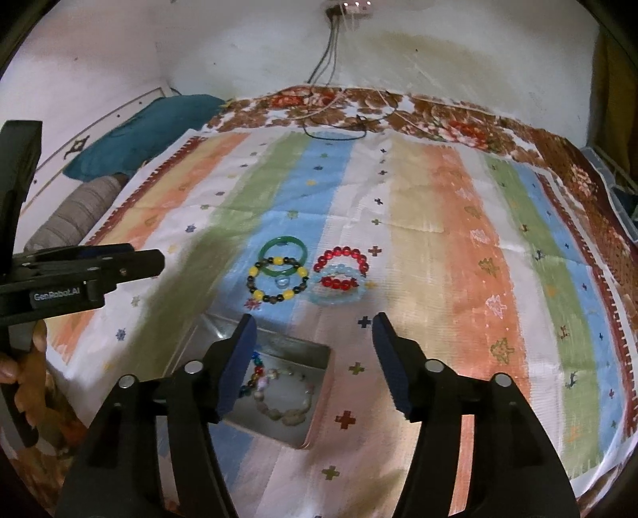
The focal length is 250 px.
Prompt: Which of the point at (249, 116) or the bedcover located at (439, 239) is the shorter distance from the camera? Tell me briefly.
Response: The bedcover located at (439, 239), it seems.

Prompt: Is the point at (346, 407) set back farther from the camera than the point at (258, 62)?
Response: no

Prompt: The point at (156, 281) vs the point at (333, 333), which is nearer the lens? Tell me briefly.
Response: Looks like the point at (333, 333).

